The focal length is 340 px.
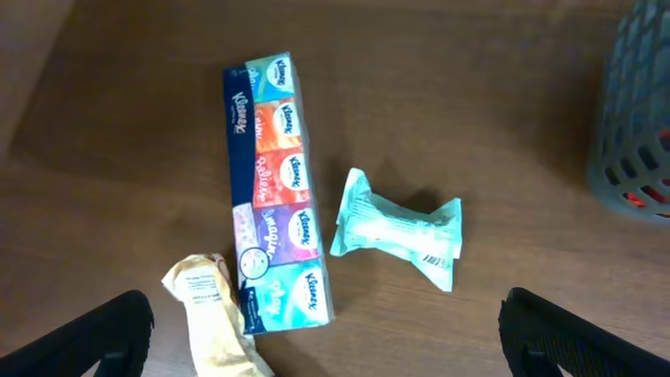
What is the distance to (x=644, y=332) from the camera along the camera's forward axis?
293mm

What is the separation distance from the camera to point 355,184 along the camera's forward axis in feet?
1.051

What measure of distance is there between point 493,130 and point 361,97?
0.485ft

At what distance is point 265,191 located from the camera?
31.2 cm

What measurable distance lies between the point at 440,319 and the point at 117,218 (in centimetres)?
36.1

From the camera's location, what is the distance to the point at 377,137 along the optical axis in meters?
0.374

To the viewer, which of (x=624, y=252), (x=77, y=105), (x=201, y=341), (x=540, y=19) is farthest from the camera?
(x=77, y=105)

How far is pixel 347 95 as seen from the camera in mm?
394

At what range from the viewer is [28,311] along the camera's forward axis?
36.2 cm

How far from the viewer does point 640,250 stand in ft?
1.022

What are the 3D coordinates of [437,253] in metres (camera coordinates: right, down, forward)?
(0.088, 0.056, 0.295)

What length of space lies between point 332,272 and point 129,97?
1.115 ft

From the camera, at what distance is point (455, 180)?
35.0 centimetres

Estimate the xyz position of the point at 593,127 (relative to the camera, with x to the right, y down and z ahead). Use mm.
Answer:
(262, -64, 343)

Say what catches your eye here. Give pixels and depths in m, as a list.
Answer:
- cream packet (209, 313): 0.278 m
- Kleenex tissue pack (274, 189): 0.312 m
- teal packet (403, 227): 0.293 m

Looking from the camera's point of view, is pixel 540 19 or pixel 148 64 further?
pixel 148 64

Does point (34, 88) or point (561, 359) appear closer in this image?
point (561, 359)

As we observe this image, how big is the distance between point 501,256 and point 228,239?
275 millimetres
